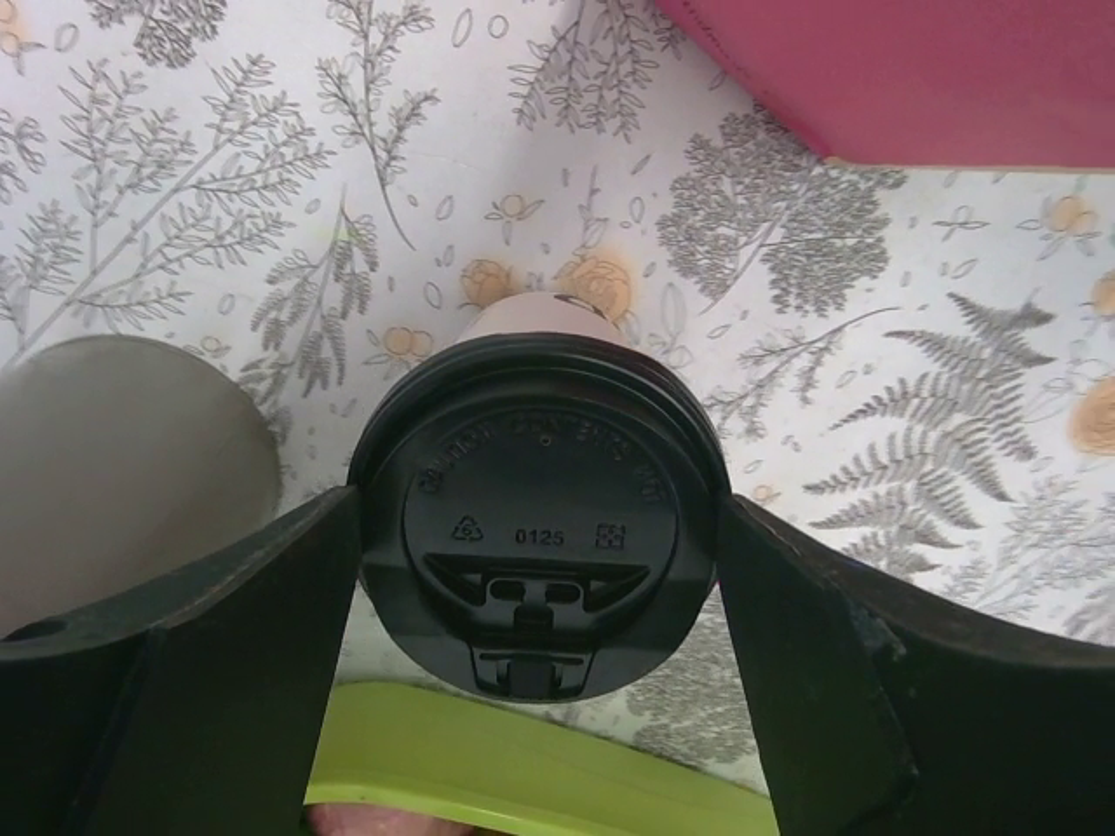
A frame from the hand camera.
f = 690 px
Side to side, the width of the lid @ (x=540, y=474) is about 7.4 cm.
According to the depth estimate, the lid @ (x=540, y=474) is 14.1 cm from the camera.
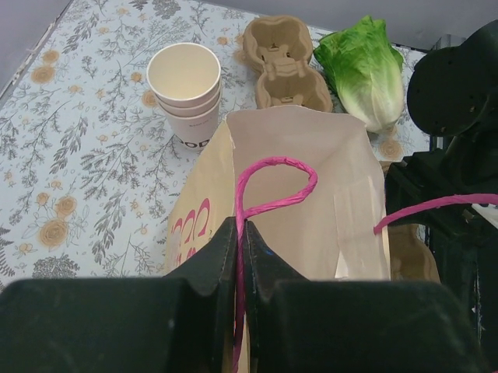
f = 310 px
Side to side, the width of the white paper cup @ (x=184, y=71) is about 8.7 cm.
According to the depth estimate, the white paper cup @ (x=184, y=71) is 38.2 cm from the camera.
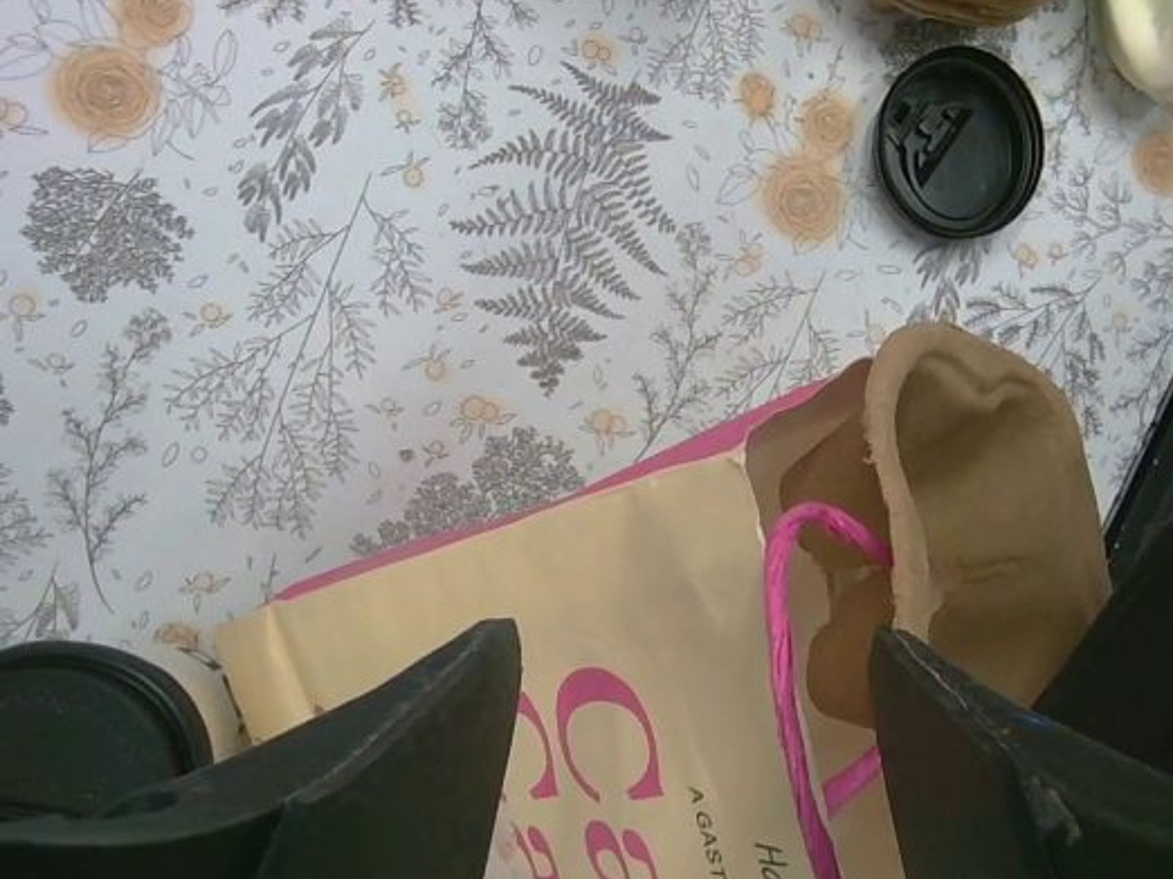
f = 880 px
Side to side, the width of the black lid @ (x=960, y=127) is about 9.2 cm.
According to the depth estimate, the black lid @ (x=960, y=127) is 45.1 cm from the camera.
